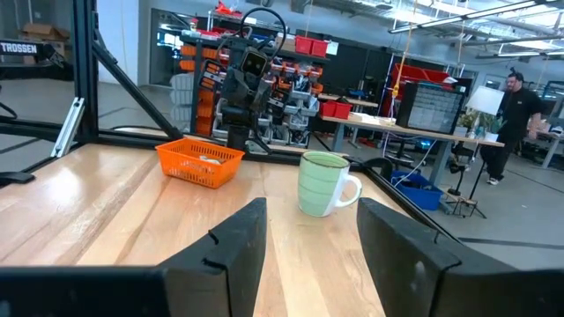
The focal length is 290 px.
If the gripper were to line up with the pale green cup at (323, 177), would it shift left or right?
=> Easy: right.
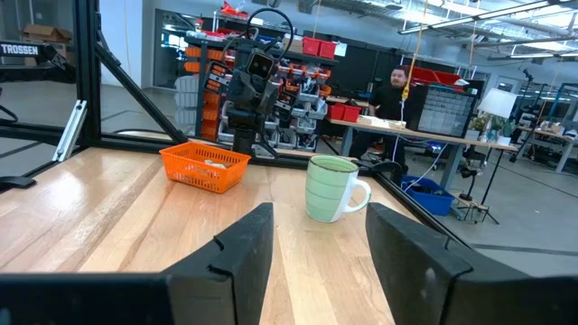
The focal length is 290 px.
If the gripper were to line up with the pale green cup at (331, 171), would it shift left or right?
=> Easy: right.
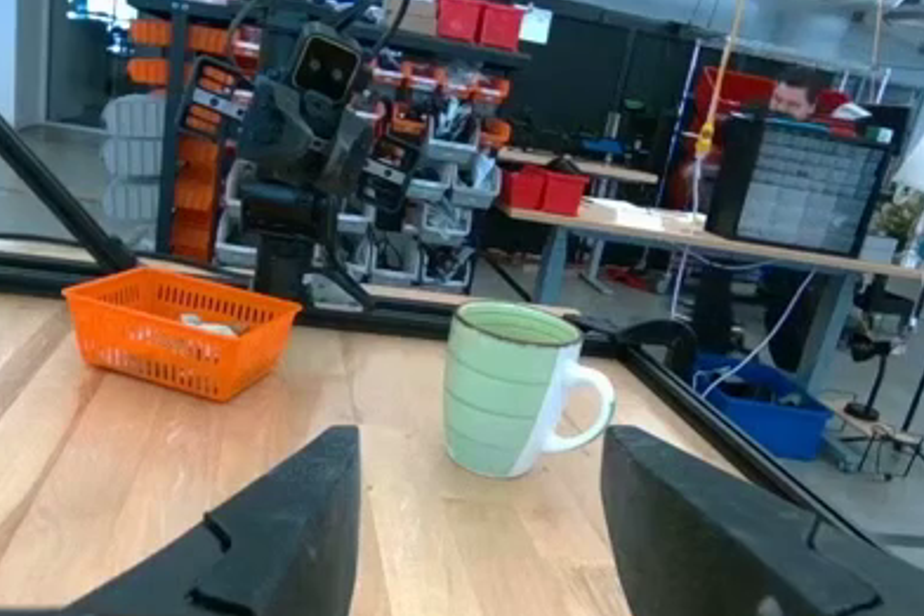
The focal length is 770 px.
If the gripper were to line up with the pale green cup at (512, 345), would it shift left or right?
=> Easy: right.
